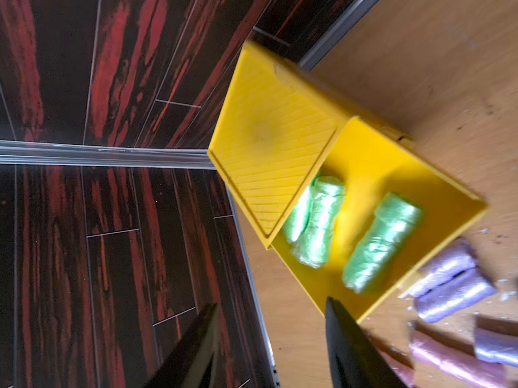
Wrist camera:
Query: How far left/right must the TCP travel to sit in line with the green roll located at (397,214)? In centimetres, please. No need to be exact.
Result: My estimate is 12 centimetres to the right.
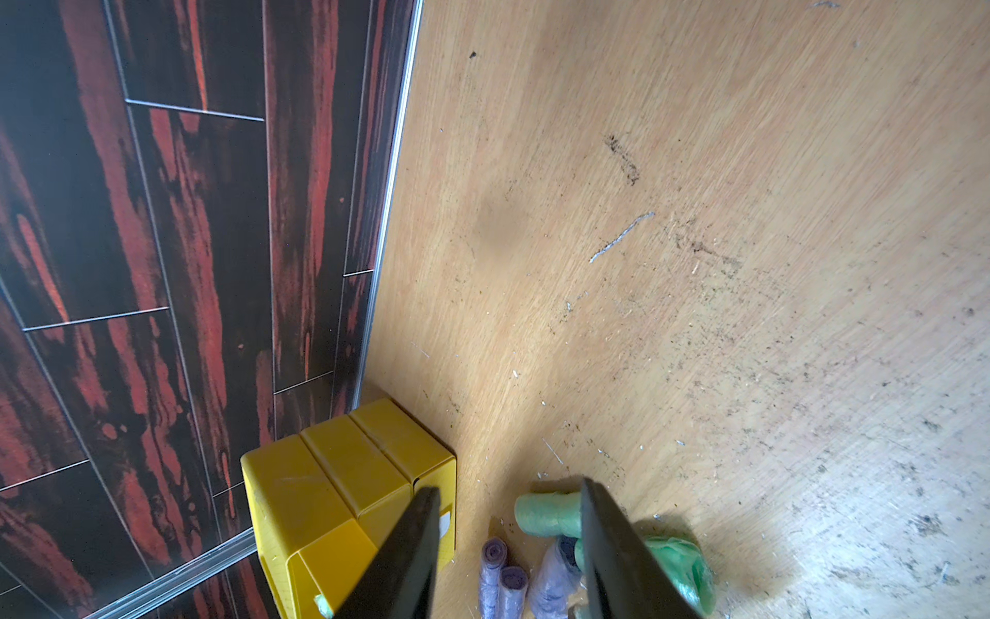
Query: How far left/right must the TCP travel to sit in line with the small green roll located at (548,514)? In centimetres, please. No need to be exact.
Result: My estimate is 5 centimetres to the right.
